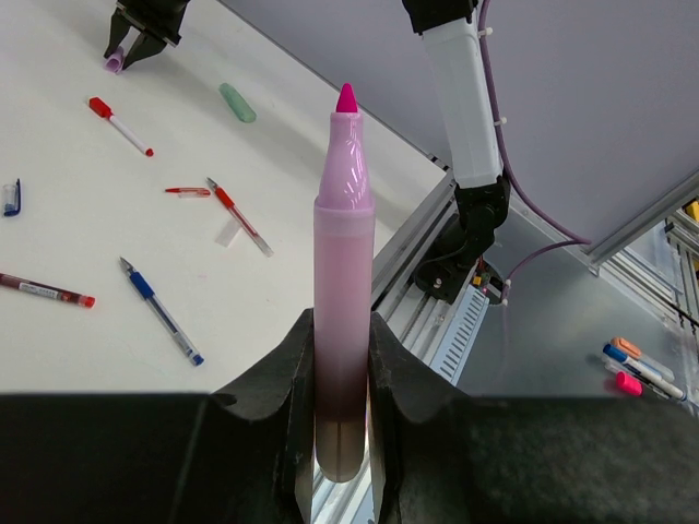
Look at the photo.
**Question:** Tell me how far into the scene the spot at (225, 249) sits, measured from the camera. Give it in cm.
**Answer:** 48.8 centimeters

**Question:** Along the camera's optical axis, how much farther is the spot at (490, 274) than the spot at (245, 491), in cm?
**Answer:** 62.1 centimeters

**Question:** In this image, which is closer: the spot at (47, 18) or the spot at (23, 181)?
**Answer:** The spot at (23, 181)

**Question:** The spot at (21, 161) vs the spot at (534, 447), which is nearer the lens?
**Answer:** The spot at (534, 447)

